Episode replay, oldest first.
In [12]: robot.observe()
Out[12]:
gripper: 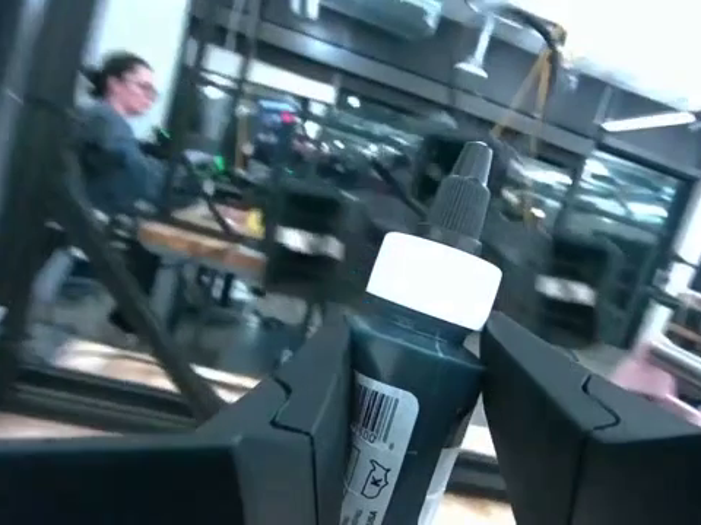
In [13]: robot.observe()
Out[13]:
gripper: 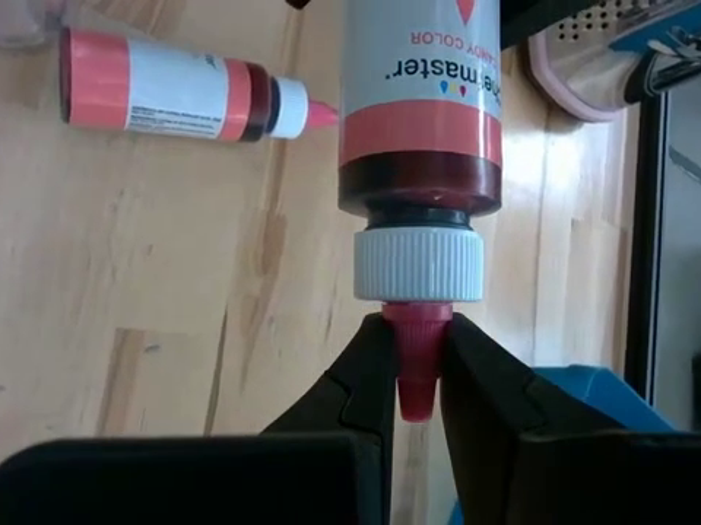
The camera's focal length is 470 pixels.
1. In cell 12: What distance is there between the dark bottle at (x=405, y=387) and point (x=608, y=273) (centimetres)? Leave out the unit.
20.7
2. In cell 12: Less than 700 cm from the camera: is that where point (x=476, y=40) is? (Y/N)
Y.
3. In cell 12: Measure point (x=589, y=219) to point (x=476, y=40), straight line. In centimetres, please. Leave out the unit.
211.4
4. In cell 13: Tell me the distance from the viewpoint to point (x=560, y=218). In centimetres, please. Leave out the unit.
36.3
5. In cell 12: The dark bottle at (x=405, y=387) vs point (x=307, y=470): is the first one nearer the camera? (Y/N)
N.
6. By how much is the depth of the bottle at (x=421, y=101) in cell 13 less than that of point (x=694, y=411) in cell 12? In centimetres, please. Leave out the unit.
26.5
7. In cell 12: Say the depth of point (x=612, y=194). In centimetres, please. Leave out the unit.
463.3
